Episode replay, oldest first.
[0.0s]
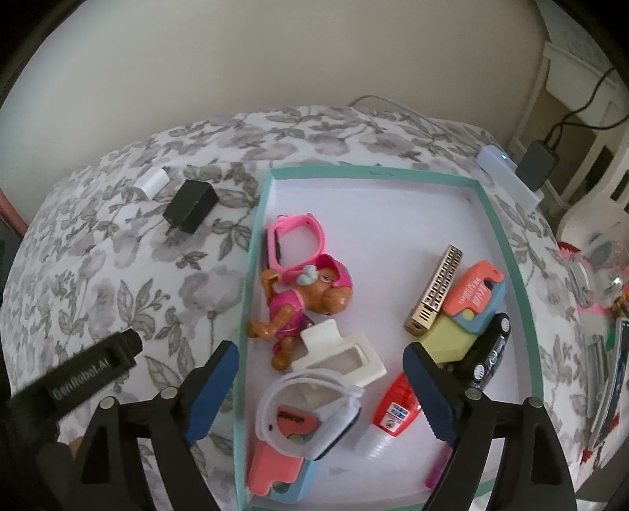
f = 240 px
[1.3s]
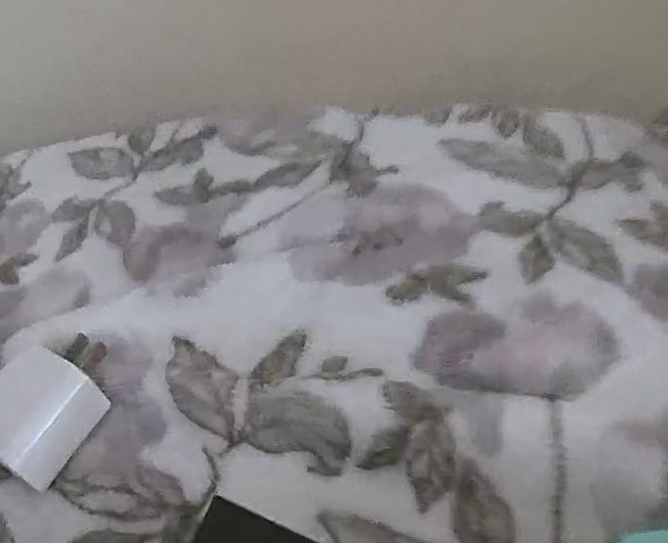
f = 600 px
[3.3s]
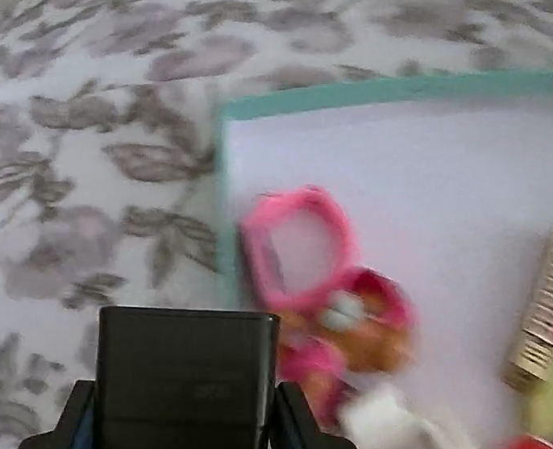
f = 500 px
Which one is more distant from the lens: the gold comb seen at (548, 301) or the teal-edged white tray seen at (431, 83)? teal-edged white tray
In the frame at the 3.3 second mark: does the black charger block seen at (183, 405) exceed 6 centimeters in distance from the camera Yep
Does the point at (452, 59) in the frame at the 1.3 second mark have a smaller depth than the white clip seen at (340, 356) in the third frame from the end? Nope
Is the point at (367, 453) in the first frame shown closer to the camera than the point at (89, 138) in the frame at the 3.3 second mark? Yep
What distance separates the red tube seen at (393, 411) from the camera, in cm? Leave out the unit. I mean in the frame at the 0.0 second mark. 12.9
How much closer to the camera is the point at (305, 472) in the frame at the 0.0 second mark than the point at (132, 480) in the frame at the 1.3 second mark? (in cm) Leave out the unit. 6.9
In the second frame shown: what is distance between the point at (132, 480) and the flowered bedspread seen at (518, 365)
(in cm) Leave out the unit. 13.4
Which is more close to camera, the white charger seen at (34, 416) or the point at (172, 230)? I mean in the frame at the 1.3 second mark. white charger seen at (34, 416)
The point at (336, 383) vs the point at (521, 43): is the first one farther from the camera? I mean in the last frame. Nope
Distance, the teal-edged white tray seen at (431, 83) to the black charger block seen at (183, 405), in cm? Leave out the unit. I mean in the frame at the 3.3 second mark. 21.8
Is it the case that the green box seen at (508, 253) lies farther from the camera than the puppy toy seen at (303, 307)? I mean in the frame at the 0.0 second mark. Yep
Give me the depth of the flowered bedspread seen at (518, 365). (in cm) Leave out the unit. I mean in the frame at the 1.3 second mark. 19.1
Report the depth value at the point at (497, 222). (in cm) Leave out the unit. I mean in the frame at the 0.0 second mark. 18.8
